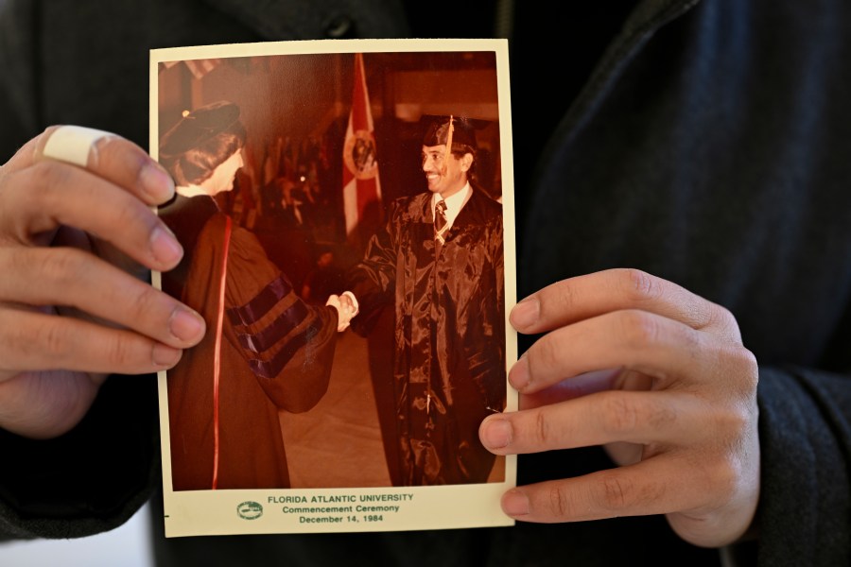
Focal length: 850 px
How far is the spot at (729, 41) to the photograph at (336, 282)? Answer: ~21.7 cm
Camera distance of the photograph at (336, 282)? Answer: ~30.8 cm
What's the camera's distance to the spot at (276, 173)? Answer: ~30.7 cm
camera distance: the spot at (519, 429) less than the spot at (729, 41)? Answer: yes
